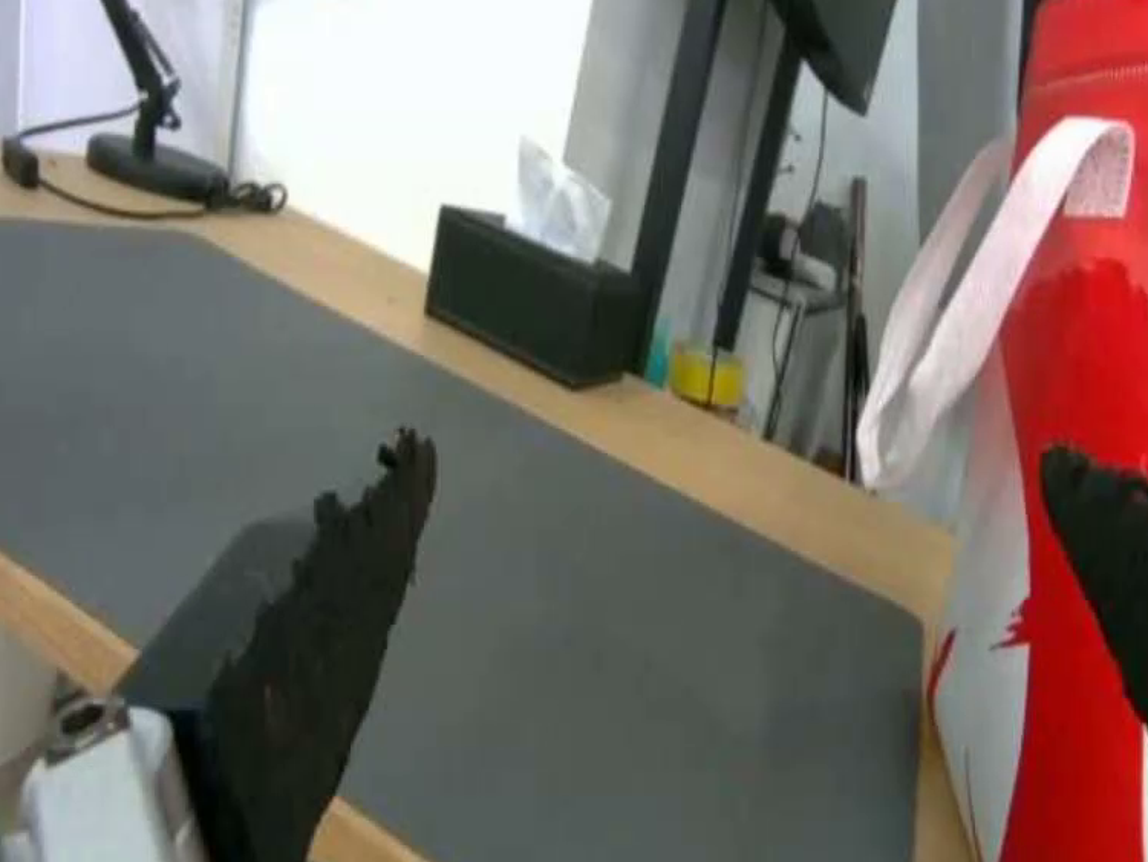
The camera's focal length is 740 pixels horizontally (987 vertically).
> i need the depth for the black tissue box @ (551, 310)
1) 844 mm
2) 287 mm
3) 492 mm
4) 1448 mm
1)
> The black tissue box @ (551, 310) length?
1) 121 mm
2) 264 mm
2)
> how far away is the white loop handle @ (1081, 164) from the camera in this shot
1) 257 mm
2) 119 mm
1)
